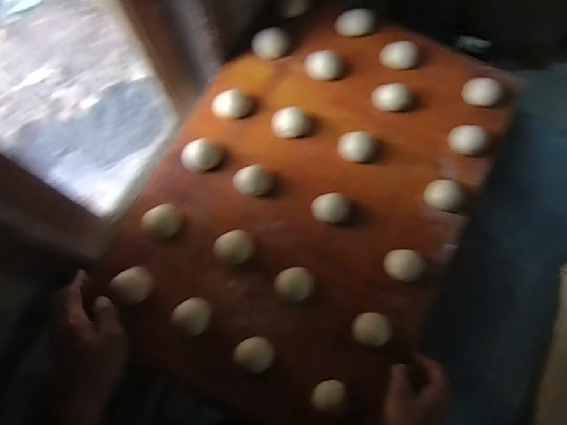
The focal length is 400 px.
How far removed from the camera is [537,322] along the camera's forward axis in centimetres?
54.3

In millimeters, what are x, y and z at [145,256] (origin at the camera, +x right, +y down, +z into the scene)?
(-182, 58, 534)

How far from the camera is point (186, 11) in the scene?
535 millimetres

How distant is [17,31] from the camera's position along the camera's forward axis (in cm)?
183.5

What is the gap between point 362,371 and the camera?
507mm

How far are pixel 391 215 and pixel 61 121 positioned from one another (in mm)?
1529

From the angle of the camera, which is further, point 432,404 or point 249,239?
point 249,239

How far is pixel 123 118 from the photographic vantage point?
1602 mm

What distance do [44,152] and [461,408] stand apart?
5.637ft

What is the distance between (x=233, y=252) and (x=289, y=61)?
0.306 metres

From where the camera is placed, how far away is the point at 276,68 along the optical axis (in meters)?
0.617

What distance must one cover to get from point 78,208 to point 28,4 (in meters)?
1.721

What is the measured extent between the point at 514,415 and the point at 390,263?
0.265 m

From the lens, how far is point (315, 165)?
0.578m

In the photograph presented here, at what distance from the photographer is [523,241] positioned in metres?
0.584

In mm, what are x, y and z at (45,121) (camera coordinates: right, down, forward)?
(-939, -358, 1648)

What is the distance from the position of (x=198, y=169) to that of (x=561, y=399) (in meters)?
0.579

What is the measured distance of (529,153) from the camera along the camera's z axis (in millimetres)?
612

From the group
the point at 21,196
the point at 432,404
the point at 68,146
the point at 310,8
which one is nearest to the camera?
the point at 432,404

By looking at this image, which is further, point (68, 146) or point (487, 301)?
point (68, 146)

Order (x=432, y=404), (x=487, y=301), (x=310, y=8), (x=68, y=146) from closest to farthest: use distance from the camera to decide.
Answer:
(x=432, y=404), (x=487, y=301), (x=310, y=8), (x=68, y=146)

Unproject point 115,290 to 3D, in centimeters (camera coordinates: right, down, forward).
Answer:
(-21.4, 10.0, 51.7)

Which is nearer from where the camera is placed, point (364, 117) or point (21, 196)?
point (21, 196)
